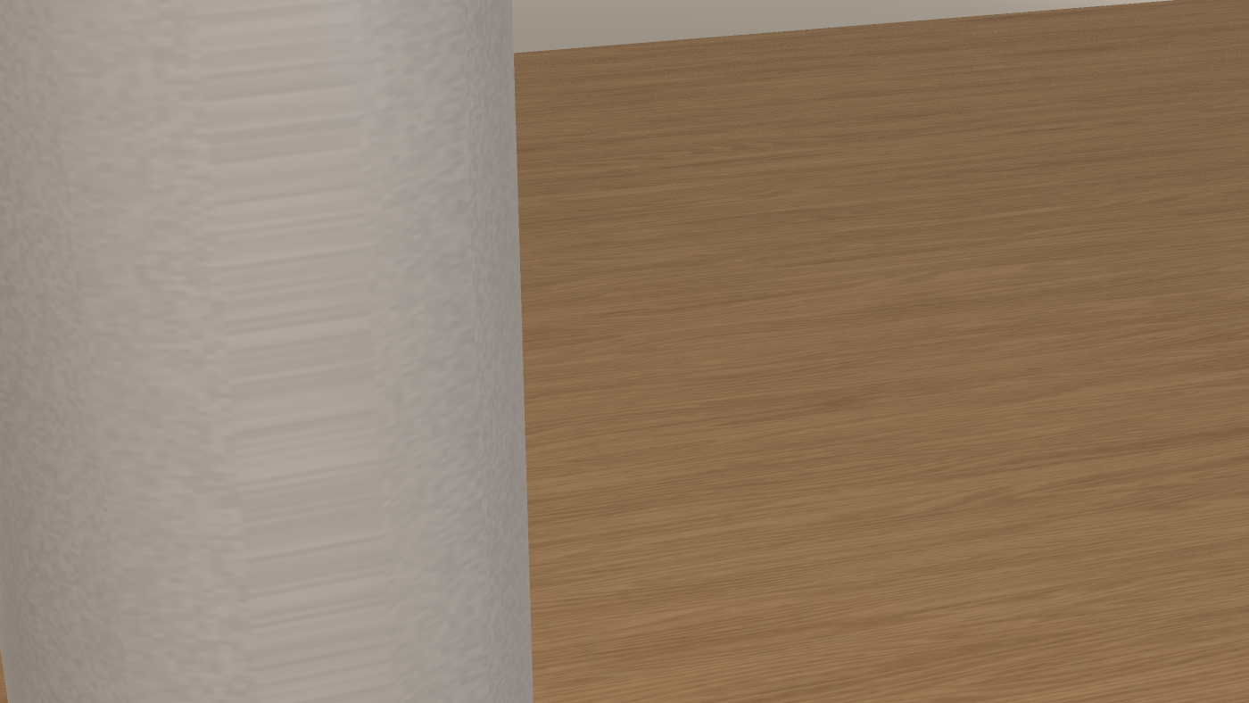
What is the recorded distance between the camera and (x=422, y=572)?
1.000 feet

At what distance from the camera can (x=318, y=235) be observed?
27.7cm

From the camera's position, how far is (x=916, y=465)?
2982mm

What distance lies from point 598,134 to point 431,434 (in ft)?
13.592

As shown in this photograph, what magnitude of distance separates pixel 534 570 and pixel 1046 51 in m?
2.736

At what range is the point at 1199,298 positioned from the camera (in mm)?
3570

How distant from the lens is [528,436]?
306.5cm

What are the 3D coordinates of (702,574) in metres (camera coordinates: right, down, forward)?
(0.095, 0.271, 2.690)

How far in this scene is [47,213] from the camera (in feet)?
0.906

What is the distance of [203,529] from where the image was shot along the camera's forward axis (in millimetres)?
290

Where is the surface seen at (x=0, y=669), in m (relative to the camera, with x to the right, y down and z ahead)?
(-0.696, 0.355, 2.478)

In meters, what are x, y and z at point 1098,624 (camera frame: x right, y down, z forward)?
(0.551, 0.317, 2.579)

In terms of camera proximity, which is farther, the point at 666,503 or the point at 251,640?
the point at 666,503

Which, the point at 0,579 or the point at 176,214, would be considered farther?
the point at 0,579

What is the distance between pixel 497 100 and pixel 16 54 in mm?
63

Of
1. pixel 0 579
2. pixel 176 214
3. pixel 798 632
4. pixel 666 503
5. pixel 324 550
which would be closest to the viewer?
pixel 176 214

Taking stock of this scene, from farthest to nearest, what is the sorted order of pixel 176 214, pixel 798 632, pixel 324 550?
1. pixel 798 632
2. pixel 324 550
3. pixel 176 214

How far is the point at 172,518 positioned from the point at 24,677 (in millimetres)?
47

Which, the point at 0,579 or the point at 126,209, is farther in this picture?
the point at 0,579

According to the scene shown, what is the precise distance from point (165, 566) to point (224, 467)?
1.8 cm

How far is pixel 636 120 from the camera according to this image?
4.506 metres

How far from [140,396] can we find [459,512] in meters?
0.048

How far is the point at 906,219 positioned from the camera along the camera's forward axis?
393.1cm
